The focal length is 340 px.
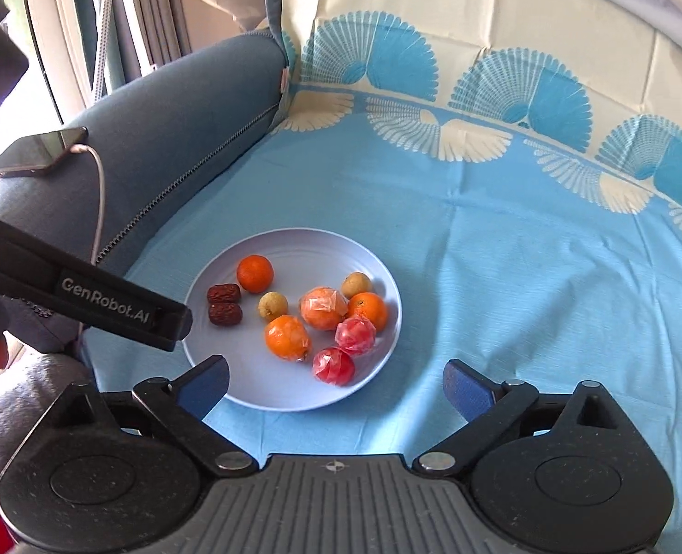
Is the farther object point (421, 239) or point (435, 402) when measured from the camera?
point (421, 239)

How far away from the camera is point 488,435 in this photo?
0.213 feet

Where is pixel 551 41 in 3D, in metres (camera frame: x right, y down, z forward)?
(0.355, -0.397, 0.397)

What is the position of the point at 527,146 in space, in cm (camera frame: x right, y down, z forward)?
(32.4, -22.6, 50.6)

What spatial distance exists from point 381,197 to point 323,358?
0.797ft

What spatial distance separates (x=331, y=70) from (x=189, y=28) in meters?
0.617

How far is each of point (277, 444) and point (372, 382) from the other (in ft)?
0.300

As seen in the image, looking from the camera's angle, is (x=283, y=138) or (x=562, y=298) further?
(x=283, y=138)

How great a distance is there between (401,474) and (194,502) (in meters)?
0.036

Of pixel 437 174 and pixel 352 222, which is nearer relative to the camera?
pixel 352 222

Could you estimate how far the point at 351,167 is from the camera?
18.72 inches

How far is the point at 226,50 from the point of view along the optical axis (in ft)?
1.592

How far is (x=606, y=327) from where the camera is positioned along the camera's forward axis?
0.955 feet

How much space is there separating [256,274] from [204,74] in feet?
1.142

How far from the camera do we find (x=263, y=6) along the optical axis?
1.829 feet

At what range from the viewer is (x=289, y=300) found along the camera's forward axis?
322 millimetres

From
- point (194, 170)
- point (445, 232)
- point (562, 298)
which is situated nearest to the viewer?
point (562, 298)

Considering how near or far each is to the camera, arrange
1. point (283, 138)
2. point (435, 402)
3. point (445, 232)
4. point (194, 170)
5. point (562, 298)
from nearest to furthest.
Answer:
point (435, 402), point (562, 298), point (445, 232), point (194, 170), point (283, 138)

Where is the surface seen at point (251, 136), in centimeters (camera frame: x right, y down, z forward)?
(-15.0, -23.6, 53.3)

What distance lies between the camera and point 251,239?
1.141 feet

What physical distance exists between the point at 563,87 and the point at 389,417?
23.14 inches

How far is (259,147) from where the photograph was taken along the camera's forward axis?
0.510 metres

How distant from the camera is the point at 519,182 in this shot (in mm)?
448
